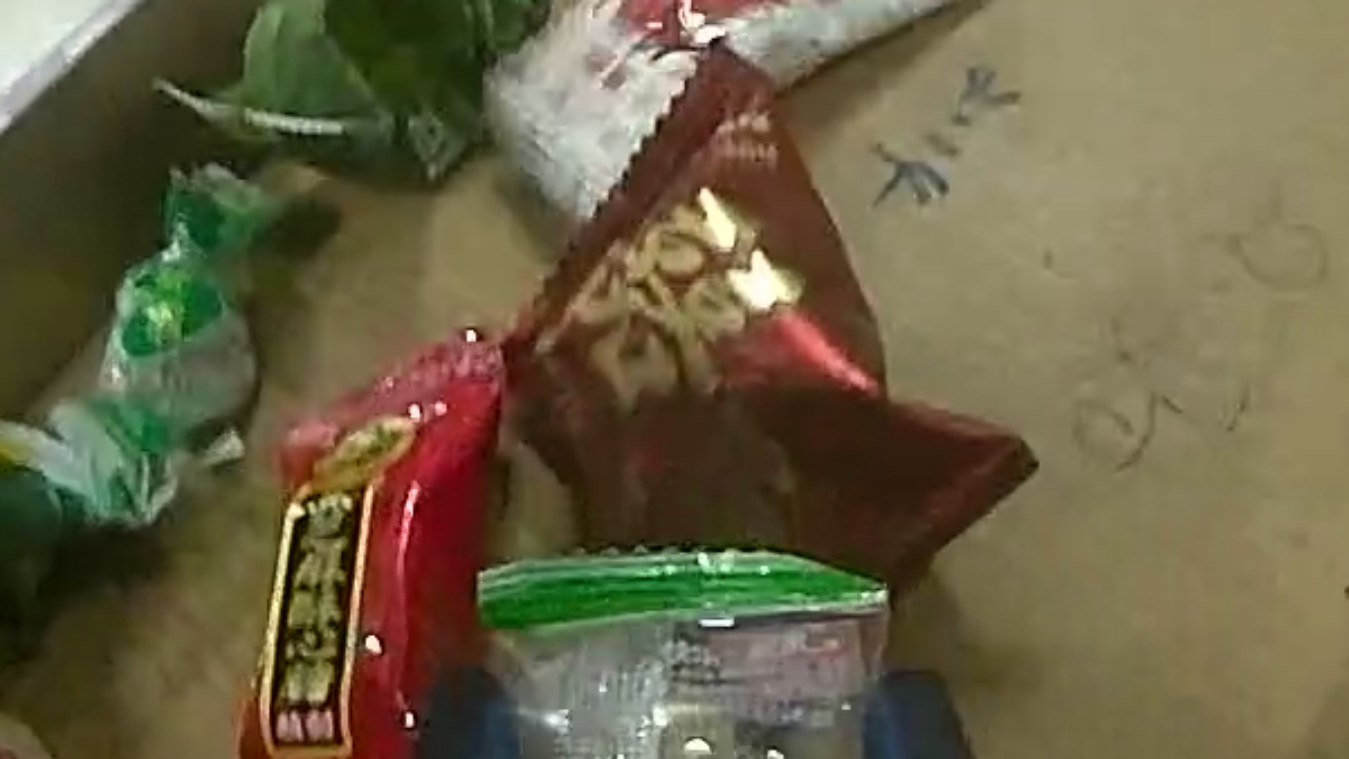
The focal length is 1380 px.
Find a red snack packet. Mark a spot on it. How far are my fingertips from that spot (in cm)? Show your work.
Where the fingertips would meet: pixel (701, 734), depth ≈ 12.9 cm
Red snack packet: pixel (703, 358), depth ≈ 13.9 cm
Forward = object depth - fingertip depth = 13.9 - 12.9 = 1.0 cm
Right of the fingertips ≈ 0.0 cm
Down from the fingertips ≈ -3.6 cm
Distance = √(forward² + right² + down²) = √(1.0² + 0.0² + (-3.6)²) = 3.7 cm
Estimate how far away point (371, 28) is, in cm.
19.3
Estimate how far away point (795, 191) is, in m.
0.154
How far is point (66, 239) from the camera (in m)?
0.205
